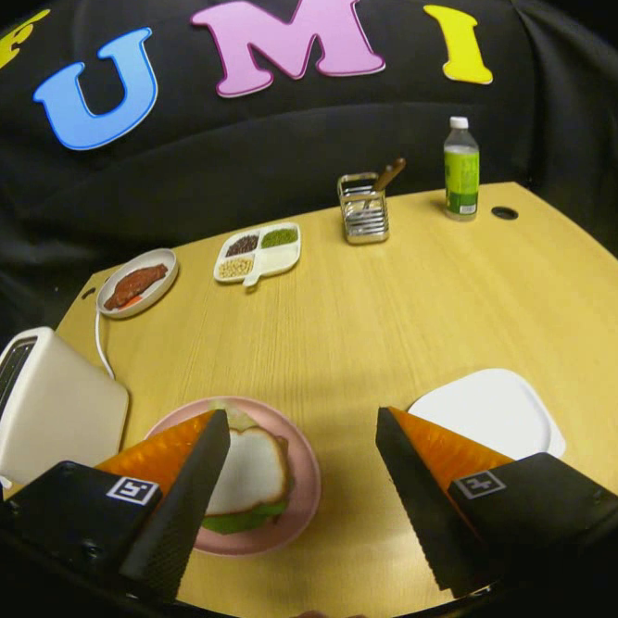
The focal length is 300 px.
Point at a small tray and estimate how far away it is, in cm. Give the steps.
Location: (270, 259)
Edges: (214, 267), (300, 245)
Apparent span = √((300 - 214)² + (267 - 245)²) = 89 px
Actual span ≈ 16.1 cm
Depth = focal length × actual span / apparent span = 300 × 16.1 / 89 = 54.3 cm
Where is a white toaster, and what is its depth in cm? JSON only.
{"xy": [56, 389], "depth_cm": 21.8}
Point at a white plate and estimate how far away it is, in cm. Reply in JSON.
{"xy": [162, 255], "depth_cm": 62.6}
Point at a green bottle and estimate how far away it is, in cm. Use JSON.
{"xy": [459, 144], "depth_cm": 38.4}
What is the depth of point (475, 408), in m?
0.243
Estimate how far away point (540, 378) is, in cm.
24.3
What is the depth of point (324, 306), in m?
0.411
